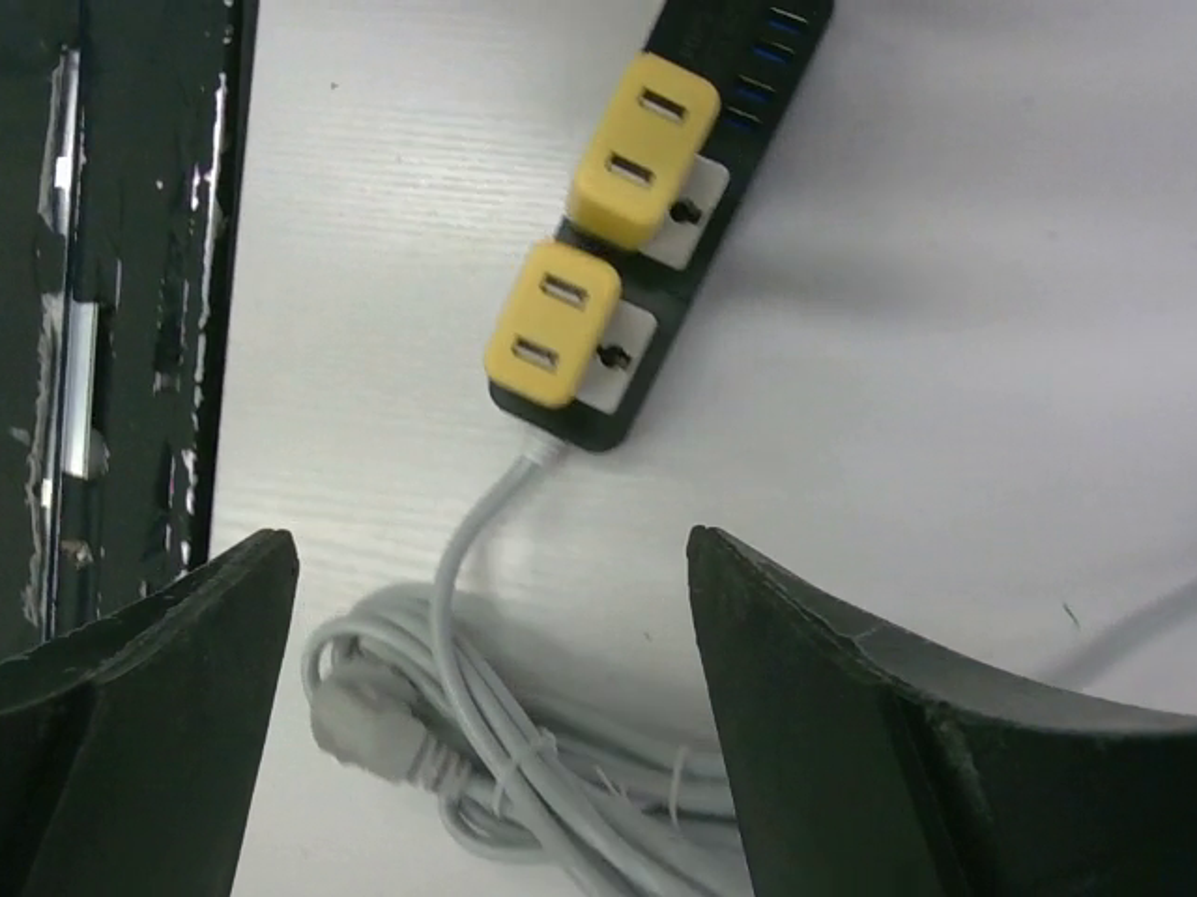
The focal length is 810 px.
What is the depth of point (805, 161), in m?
0.27
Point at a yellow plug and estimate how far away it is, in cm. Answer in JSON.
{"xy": [556, 313], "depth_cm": 21.1}
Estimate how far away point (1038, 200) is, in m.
0.26
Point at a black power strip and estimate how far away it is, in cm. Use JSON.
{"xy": [745, 42], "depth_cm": 24.1}
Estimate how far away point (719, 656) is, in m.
0.13
